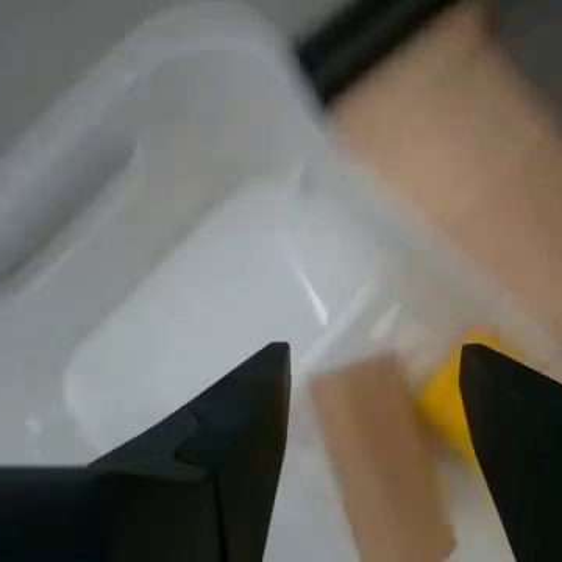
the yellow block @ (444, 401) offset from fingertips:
24 millimetres right, then 29 millimetres down, then 34 millimetres forward
